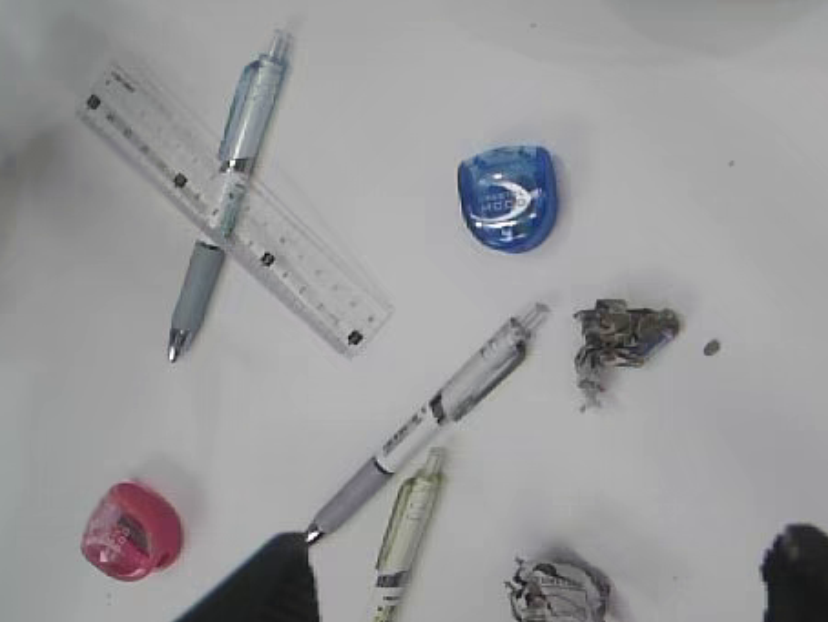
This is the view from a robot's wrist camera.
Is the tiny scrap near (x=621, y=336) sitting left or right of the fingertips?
right
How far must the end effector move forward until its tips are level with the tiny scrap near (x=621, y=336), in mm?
~209 mm
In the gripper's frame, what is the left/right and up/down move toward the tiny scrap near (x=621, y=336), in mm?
right 35 mm / down 55 mm
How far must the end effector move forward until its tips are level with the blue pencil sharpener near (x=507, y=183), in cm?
~24.1 cm
